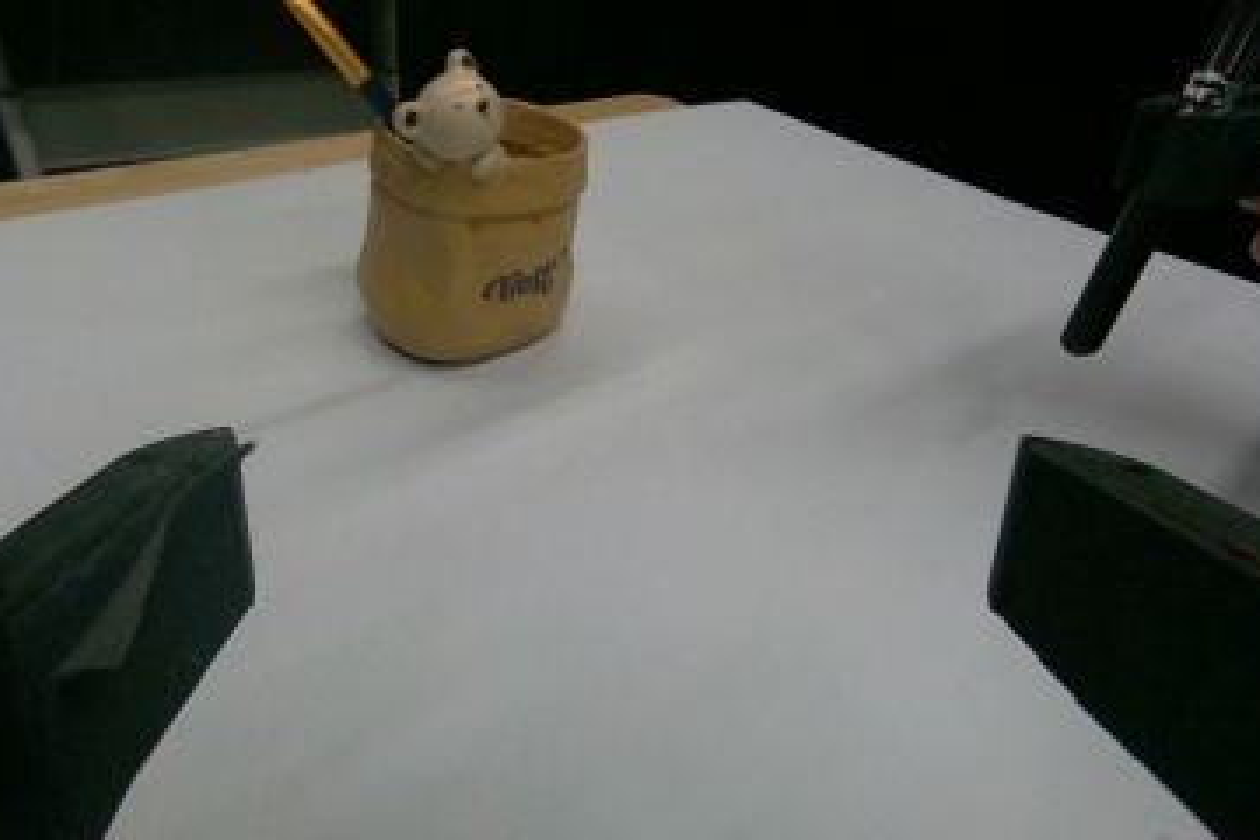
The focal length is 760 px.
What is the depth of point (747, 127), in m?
0.581
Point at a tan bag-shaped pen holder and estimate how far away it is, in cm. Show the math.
Pixel: (467, 246)
Edges: (367, 218), (572, 242)
Apparent span = √((572 − 367)² + (242 − 218)²) = 206 px
Actual span ≈ 7.5 cm
Distance = focal length × actual span / apparent span = 760 × 7.5 / 206 = 27.7 cm
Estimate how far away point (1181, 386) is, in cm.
33.9
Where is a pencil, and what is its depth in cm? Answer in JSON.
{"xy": [334, 43], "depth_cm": 23.6}
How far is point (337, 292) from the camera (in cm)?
32.1
